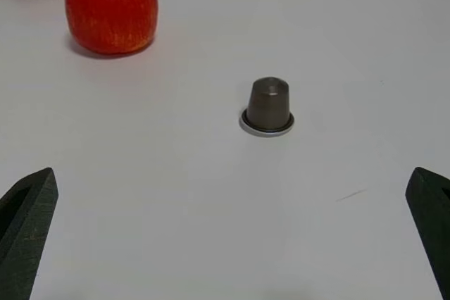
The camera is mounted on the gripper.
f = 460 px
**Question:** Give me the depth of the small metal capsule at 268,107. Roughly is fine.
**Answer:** 28 cm from the camera.

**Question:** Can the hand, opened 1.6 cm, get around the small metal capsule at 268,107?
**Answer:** No

